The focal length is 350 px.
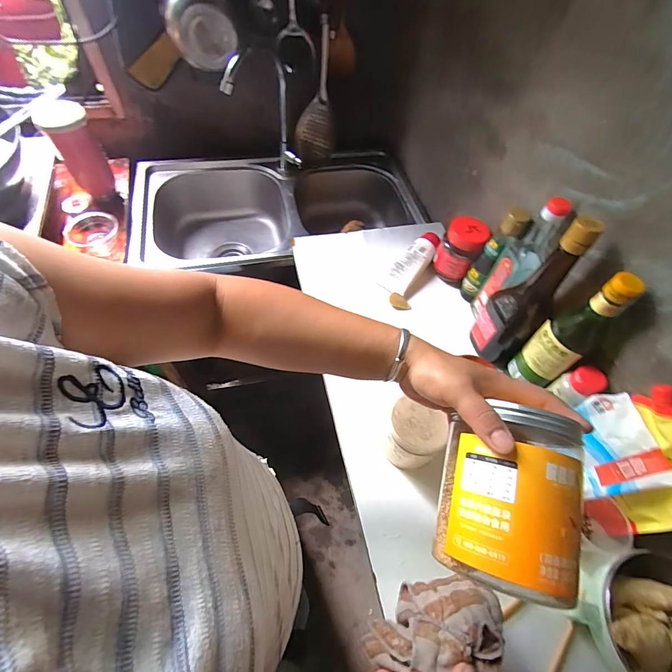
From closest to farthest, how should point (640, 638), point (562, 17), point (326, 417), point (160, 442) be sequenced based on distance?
point (160, 442)
point (640, 638)
point (562, 17)
point (326, 417)

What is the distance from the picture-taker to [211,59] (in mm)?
726

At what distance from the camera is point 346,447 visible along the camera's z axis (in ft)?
1.668

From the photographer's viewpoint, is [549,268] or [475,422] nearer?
[475,422]

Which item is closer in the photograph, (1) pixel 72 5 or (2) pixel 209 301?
(2) pixel 209 301

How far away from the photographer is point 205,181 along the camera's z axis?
3.113 ft

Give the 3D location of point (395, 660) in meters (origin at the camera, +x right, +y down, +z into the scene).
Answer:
(0.057, 0.308, 0.332)

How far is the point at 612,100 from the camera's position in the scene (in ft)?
1.379

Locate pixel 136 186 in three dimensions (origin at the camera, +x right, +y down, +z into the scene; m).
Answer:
(-0.526, -0.395, 0.923)

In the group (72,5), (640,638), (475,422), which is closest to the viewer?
(475,422)

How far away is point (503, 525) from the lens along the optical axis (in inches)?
9.01

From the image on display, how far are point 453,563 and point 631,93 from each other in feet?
1.732

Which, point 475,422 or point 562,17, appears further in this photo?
point 562,17

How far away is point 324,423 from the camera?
1.276 m

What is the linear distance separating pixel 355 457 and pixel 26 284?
1.399ft

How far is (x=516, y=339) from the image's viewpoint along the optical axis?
55.5cm

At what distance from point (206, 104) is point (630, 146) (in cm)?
90.3

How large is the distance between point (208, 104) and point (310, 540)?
4.247ft

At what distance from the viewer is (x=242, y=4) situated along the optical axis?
74.7cm

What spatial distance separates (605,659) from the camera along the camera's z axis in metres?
0.378

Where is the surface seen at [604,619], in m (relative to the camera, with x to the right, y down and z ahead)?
(0.288, 0.304, 0.376)

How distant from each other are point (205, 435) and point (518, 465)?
0.691 feet

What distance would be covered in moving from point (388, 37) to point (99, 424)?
3.427ft
